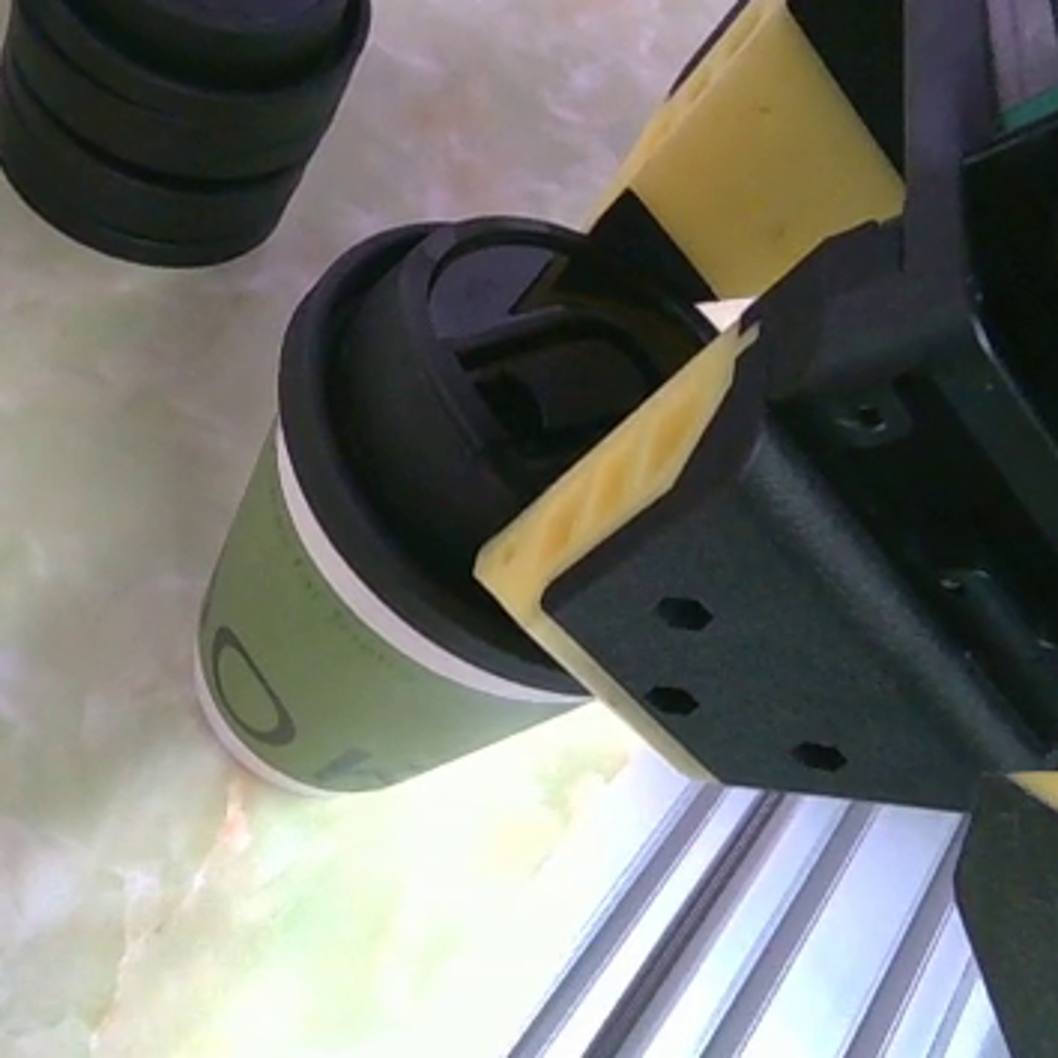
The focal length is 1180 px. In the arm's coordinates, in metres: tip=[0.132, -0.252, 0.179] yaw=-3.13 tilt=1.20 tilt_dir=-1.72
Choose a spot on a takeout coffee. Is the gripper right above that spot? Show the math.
Takeout coffee: at (372, 599)
Spot straight below the gripper: (41, 1047)
Offset right in the image ≈ 0.023 m
Offset up in the image ≈ 0.049 m
Image right, in the arm's axes = (cos(yaw), sin(yaw)) = (cos(-3.13), sin(-3.13)) = (-1.000, -0.012)
Image up, in the arm's axes = (-sin(yaw), cos(yaw)) = (0.012, -1.000)
Move = offset right × image right + offset up × image up = 0.023 × (-1.000, -0.012) + 0.049 × (0.012, -1.000) = (-0.022, -0.049) m
New position = tip + move = (0.132, -0.252) + (-0.022, -0.049) = (0.110, -0.301) m
Length of the move = √((-0.022)² + (-0.049)²) = 0.054 m
Lined up (within 0.02 m)? 0.054 ≥ 0.02, so no
